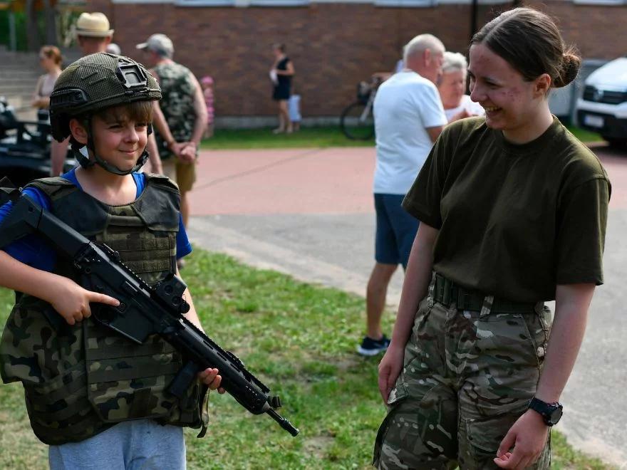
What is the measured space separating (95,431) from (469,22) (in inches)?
863

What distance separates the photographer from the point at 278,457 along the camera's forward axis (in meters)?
4.09

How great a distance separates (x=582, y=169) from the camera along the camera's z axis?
2.21 meters

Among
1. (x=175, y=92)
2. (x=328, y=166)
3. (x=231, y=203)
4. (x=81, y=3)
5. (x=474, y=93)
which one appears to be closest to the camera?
(x=474, y=93)

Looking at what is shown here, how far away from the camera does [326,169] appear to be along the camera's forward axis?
14520 millimetres

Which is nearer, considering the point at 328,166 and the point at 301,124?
the point at 328,166

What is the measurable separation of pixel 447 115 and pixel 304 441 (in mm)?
2435

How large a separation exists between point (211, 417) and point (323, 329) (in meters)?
1.55

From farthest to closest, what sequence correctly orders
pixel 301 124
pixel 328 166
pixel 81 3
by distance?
pixel 81 3 → pixel 301 124 → pixel 328 166

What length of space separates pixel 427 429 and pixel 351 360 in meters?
2.97

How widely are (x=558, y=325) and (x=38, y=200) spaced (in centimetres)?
138

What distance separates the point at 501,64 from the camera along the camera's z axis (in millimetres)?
2223

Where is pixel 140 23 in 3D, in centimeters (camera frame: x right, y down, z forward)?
(-428, -522, 2203)

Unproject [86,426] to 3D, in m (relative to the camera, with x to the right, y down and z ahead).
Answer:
(-0.61, 0.51, 2.39)

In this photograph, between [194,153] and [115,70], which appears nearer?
[115,70]

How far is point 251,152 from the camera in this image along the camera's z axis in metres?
16.9

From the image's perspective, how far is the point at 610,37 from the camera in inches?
848

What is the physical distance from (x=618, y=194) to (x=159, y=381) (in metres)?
10.2

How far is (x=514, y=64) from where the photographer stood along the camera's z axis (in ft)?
7.26

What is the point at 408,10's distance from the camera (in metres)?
22.9

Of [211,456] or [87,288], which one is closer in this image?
[87,288]

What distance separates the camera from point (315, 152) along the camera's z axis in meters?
16.8

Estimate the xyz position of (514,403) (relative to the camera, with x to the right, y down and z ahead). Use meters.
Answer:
(0.53, 0.44, 2.37)
